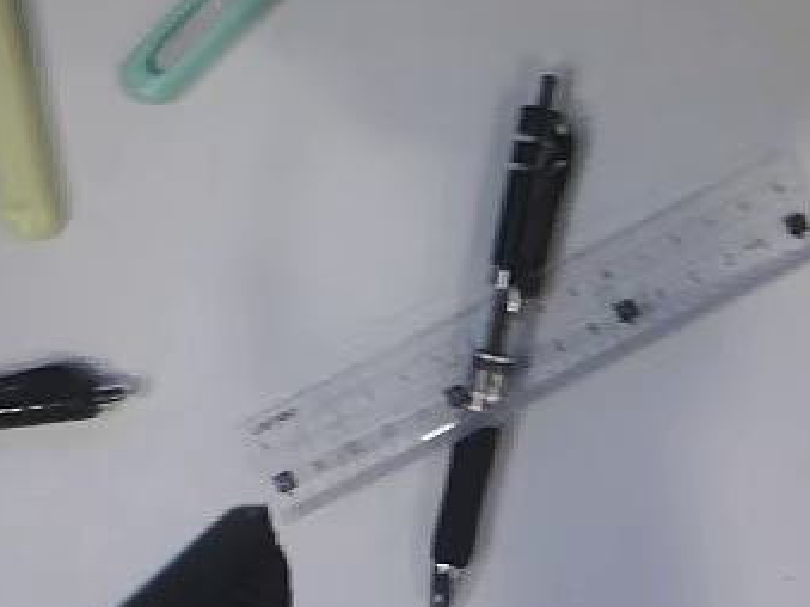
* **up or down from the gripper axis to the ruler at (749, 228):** Down
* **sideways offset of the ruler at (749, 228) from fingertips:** Right by 5cm
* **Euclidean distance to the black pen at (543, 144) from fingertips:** 19cm
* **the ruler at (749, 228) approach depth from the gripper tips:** 18cm
